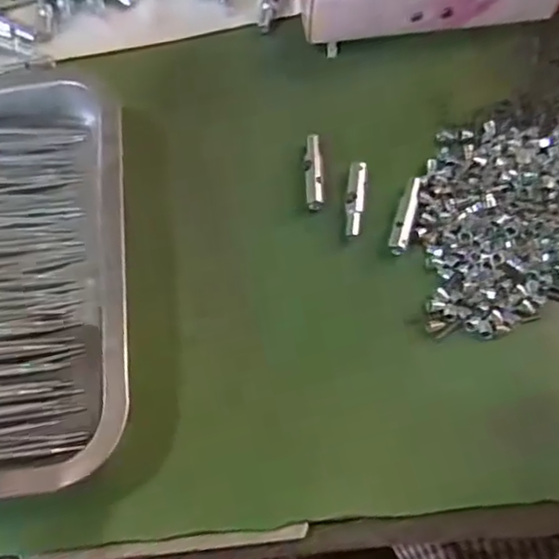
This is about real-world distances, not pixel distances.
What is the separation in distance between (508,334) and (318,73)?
220 mm

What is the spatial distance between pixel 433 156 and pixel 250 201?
0.394 feet

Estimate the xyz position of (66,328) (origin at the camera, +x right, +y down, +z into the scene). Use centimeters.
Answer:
(-12.5, 2.9, 34.1)

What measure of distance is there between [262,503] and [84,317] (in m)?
0.148

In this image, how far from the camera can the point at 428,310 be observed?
34.3 cm

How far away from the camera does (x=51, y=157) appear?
15.35 inches

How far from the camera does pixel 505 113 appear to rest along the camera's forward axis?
0.390 meters

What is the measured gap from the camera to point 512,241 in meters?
0.352

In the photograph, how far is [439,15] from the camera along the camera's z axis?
1.330 feet

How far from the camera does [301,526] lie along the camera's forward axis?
303 millimetres

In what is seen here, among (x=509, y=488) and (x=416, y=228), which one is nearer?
(x=509, y=488)

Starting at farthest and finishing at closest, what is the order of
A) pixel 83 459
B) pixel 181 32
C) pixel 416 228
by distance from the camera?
pixel 181 32
pixel 416 228
pixel 83 459

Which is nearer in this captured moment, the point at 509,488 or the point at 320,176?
the point at 509,488

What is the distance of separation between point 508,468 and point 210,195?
0.235m

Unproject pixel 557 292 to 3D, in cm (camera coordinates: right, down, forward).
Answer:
(15.9, 0.8, 34.2)

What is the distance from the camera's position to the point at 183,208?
14.44 inches

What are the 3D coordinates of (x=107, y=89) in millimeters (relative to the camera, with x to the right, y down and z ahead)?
(-106, -116, 365)

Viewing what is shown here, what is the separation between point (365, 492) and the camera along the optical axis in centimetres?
31.3

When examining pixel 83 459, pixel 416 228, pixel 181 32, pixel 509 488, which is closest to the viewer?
pixel 83 459

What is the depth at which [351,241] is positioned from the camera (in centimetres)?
36.6

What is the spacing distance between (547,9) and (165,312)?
0.332 meters

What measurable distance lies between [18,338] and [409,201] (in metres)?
0.245
